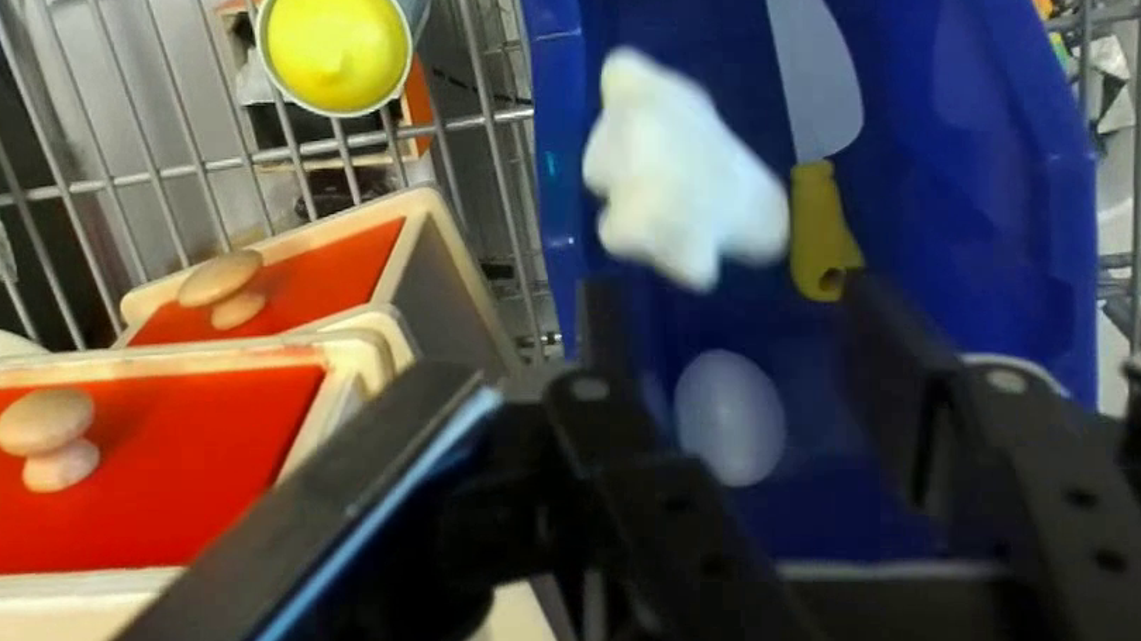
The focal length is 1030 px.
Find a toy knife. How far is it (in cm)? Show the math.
Pixel: (820, 104)
Edge pixels: (791, 128), (861, 121)
Apparent size = √((861 - 791)² + (128 - 121)²) = 70 px
Real size ≈ 2.5 cm
Depth = focal length × real size / apparent size = 1030 × 2.5 / 70 = 36.8 cm
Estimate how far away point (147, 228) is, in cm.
88.6
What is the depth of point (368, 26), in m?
0.31
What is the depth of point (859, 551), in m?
0.40
